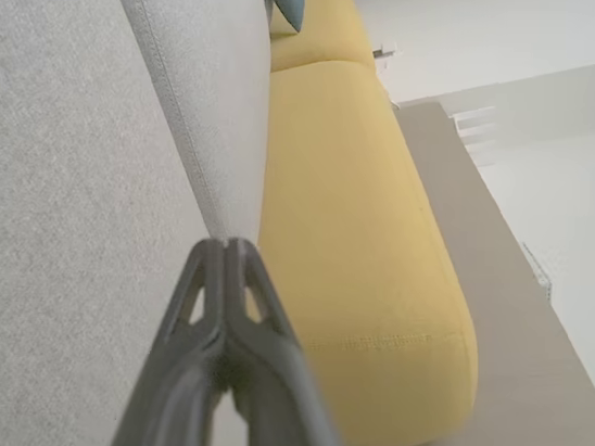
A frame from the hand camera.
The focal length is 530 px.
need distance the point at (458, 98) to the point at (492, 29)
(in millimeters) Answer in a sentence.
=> The distance separating the point at (458, 98) and the point at (492, 29) is roughly 596 mm.
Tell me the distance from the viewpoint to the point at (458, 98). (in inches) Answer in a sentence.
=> The point at (458, 98) appears at a camera distance of 80.2 in.
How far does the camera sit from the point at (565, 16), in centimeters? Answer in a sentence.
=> The depth of the point at (565, 16) is 236.3 cm.
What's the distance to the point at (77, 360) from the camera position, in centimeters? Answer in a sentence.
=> The distance from the camera to the point at (77, 360) is 22.9 cm.
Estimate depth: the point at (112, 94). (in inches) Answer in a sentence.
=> The range from the camera to the point at (112, 94) is 12.4 in.
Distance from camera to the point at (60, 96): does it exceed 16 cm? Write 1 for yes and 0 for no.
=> 1
